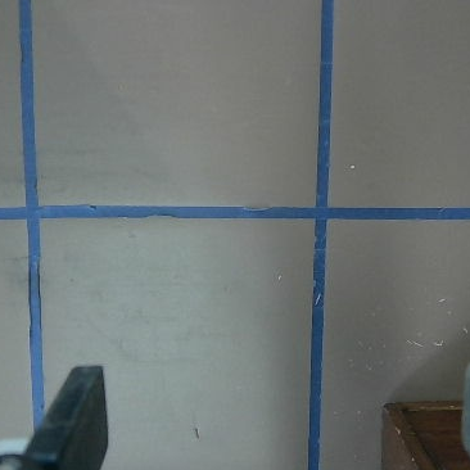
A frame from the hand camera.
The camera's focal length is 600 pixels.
**Question:** Which way is the box at (442, 459) from the gripper, left or right?
**Answer:** Right

**Question:** on the wrist cam picture how far up or down is the box at (442, 459) from where the fingers aim
Use mm. Roughly is fine.
**Answer:** Down: 182 mm

**Question:** What is the remaining forward travel for the fingers to reach the box at (442, 459), in mm? Roughly is fine.
**Answer:** 241 mm

